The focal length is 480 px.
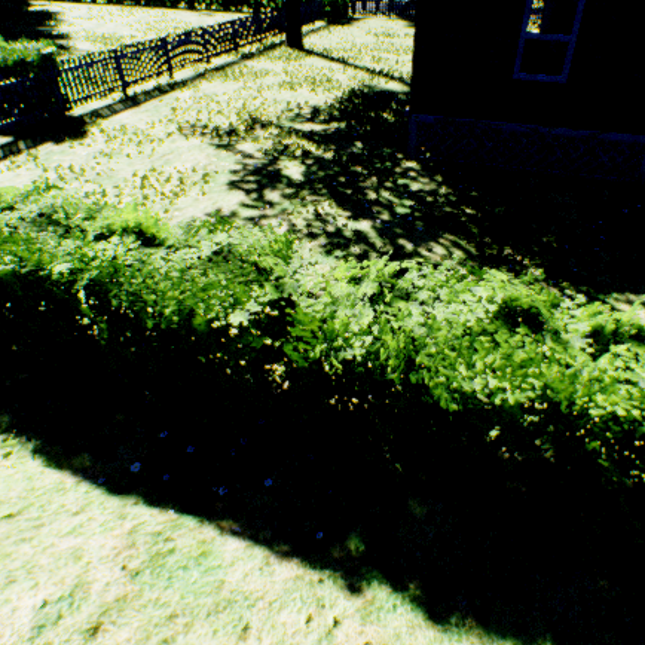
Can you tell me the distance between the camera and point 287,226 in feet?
27.1

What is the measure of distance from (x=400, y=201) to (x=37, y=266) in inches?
244

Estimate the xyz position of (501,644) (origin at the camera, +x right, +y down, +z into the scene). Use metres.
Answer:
(1.26, 2.20, 3.47)

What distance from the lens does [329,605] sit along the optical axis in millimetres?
3577

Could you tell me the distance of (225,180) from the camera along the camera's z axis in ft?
32.2

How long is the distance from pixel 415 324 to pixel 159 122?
11.8 metres

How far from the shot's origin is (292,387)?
4.02 metres

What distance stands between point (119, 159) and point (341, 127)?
5488 millimetres

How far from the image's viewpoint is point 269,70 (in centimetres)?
1784

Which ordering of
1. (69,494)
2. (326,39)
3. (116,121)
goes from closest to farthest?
(69,494) → (116,121) → (326,39)

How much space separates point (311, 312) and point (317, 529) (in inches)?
72.4

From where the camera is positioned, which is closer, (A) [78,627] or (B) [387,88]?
(A) [78,627]

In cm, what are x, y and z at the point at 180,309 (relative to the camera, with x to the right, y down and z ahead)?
(-112, -13, 401)

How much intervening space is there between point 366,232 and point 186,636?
608cm

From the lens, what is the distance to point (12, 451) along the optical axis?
186 inches

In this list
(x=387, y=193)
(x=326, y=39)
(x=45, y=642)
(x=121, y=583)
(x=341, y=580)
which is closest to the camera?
(x=45, y=642)

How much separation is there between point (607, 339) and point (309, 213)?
6.09m

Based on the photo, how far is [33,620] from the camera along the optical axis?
3.12m

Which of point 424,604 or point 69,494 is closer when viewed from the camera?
point 424,604

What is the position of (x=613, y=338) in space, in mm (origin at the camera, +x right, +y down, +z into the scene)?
(2223, 113, 3431)

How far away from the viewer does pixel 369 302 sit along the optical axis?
3.82m

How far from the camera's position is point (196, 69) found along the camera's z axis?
17.8 metres

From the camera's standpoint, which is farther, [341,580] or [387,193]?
[387,193]
